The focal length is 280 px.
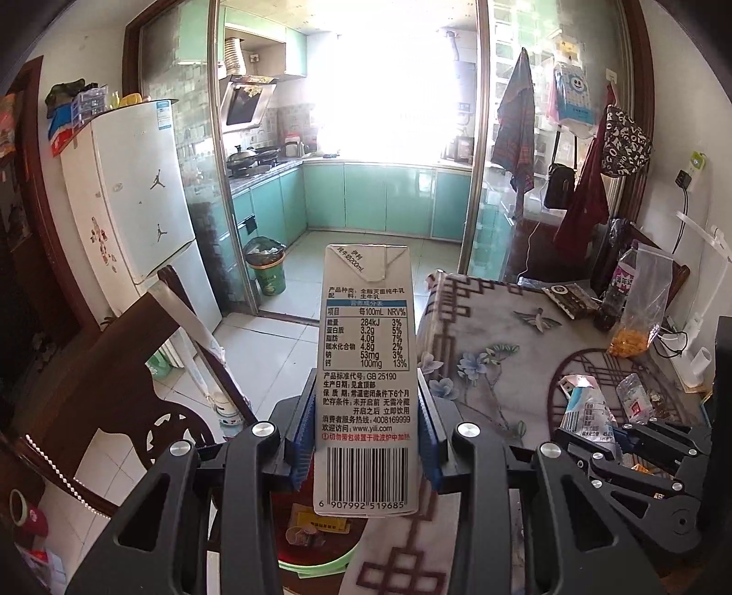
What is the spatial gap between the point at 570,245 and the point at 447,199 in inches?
61.45

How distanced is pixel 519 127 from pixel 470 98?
6.229ft

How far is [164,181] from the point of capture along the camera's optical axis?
1016 mm

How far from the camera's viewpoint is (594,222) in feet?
2.565

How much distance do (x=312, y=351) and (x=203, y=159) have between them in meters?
1.252

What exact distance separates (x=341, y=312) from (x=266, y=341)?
5.238 ft

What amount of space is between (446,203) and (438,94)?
116.7 cm

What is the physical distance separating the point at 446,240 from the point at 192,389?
240.8 cm

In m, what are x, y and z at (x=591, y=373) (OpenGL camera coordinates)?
(0.469, -0.135, -0.438)

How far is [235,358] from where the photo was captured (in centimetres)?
147.6

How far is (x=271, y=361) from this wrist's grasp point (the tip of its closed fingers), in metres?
1.457

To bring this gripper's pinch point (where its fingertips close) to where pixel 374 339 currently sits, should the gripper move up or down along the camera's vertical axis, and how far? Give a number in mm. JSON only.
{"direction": "up", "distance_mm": 23}

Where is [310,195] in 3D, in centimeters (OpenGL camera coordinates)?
(-56.4, 112.7, -262.1)

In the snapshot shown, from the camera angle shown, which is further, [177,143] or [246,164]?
[246,164]

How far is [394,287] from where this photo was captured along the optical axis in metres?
0.113

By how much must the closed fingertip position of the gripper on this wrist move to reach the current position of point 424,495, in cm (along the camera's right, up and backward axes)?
(7.6, -21.1, -17.4)

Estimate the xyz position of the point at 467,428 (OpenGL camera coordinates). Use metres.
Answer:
(0.031, -0.037, -0.077)

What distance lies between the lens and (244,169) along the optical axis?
1.933 metres

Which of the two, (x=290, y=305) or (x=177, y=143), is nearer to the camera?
(x=177, y=143)

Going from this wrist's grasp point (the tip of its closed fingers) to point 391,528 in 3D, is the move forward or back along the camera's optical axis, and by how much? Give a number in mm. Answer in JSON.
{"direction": "forward", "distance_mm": 140}

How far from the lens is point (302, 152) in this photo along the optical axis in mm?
2575

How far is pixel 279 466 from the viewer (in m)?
0.067

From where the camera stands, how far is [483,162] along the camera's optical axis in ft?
3.053

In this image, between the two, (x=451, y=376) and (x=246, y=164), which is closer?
(x=451, y=376)

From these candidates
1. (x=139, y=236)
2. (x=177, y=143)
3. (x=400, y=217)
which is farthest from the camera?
(x=400, y=217)

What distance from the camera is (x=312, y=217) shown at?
2783 mm

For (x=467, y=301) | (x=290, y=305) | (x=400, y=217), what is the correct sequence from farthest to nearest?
(x=400, y=217), (x=290, y=305), (x=467, y=301)
